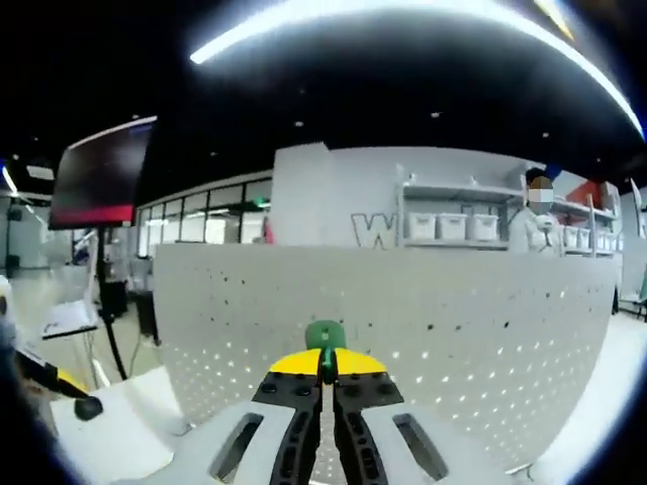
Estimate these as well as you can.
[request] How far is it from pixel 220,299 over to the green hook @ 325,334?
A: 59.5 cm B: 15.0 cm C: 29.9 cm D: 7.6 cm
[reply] B
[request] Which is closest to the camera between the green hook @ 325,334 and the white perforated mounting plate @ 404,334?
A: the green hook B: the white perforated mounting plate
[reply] A
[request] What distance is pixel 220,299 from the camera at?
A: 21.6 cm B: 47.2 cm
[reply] A
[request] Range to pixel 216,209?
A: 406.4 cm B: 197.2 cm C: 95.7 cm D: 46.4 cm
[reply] A
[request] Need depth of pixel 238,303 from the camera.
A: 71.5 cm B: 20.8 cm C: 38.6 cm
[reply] B
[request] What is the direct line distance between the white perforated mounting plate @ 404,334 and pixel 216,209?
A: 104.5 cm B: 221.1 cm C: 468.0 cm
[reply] C
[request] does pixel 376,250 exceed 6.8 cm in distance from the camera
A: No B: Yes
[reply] B
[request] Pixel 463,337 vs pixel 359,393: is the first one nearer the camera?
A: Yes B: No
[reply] B
